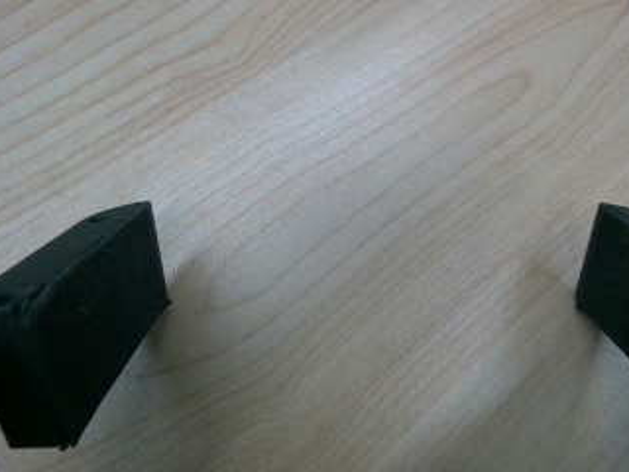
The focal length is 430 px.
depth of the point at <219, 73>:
121 mm
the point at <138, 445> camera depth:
88 mm
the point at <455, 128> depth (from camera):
111 mm
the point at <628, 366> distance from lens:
87 mm
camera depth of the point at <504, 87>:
114 mm
